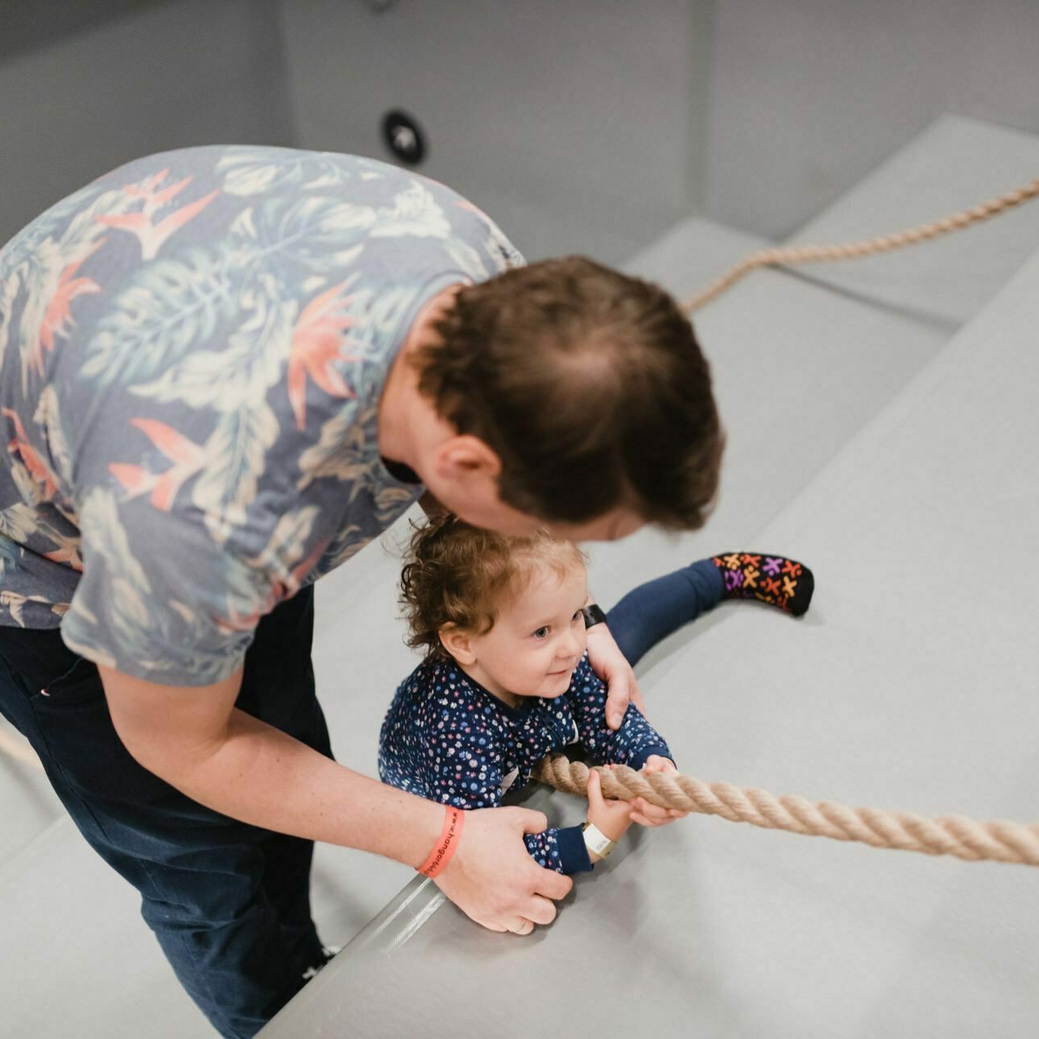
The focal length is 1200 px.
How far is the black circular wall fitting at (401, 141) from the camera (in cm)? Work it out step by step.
Endpoints: (389, 109), (417, 166)
Physical size ≈ 14.4 cm
Size in the image = √((417 − 389)² + (166 − 109)²) = 64 px
Depth = focal length × physical size ÷ size in the image = 1200 × 14.4 ÷ 64 = 270.0 cm
